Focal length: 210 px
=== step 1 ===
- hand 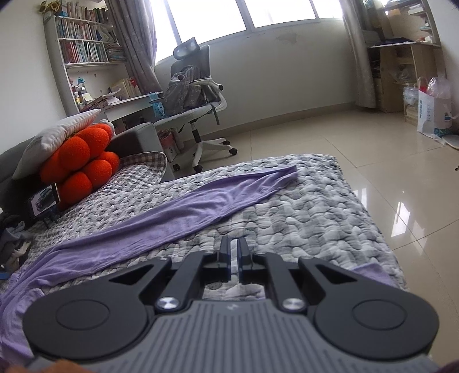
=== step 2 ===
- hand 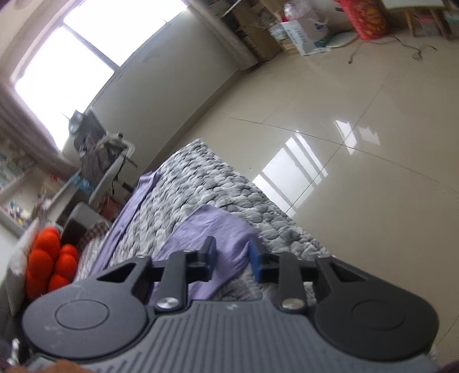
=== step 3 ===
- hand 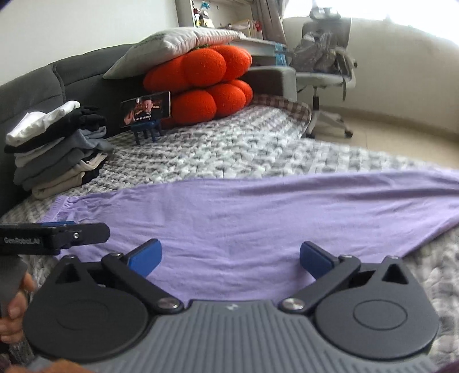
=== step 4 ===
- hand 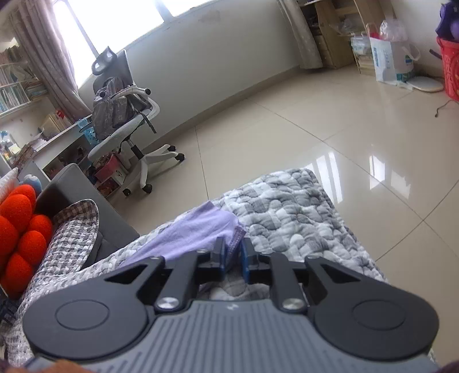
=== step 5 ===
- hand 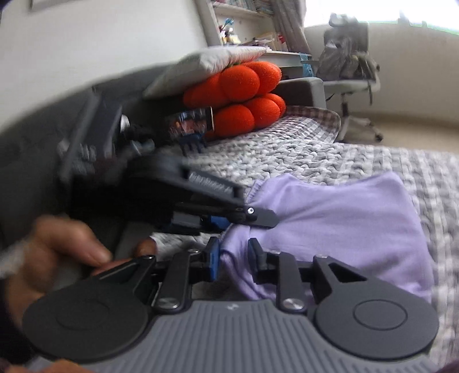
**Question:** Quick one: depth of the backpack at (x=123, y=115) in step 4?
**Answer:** 1.29 meters

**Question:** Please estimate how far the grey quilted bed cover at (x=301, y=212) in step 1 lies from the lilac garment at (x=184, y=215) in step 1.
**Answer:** 0.17 meters

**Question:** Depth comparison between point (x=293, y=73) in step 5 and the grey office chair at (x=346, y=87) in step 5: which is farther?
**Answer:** point (x=293, y=73) in step 5

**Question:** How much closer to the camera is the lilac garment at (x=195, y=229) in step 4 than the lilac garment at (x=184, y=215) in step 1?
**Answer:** 0.12 meters

